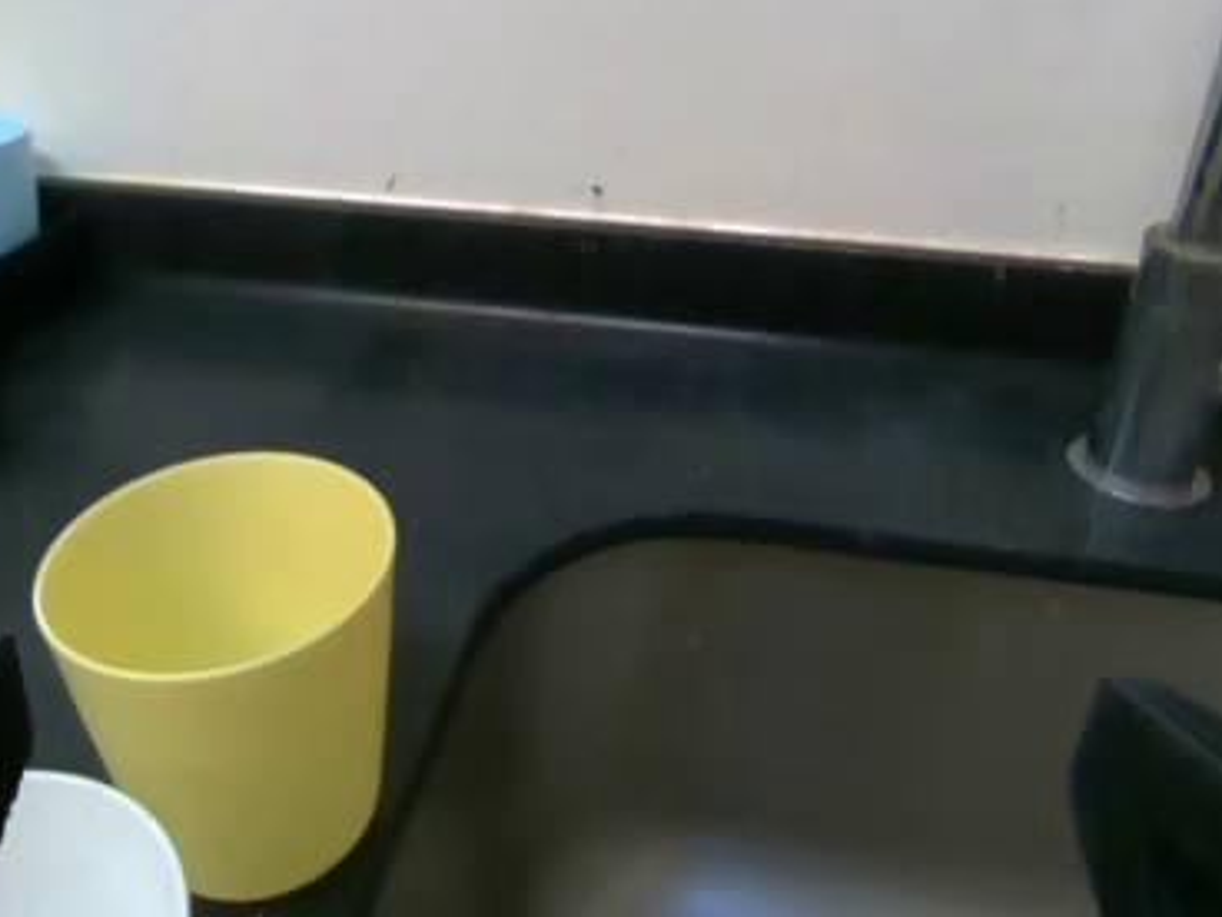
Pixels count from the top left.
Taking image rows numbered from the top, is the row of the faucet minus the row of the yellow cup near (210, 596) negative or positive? negative
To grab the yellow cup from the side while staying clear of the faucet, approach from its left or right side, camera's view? left
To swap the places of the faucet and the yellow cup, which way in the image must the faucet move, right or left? left
